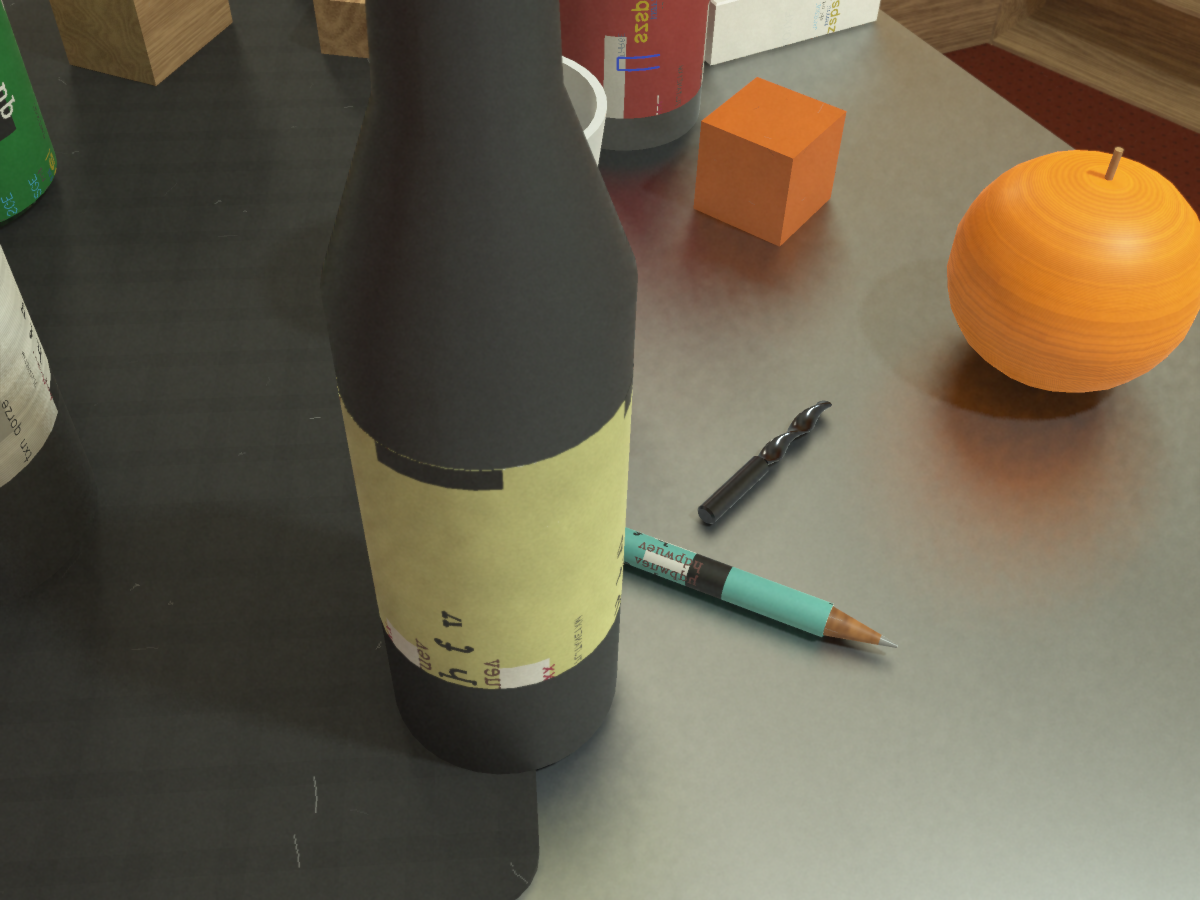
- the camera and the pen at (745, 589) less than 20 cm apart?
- nope
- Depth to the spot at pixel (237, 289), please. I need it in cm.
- approx. 44.7 cm
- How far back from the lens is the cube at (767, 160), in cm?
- approx. 45.3 cm
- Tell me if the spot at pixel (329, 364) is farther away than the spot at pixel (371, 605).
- yep
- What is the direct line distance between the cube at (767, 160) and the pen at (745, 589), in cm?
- approx. 17.5 cm
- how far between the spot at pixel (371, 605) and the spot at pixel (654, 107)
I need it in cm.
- approx. 24.9 cm
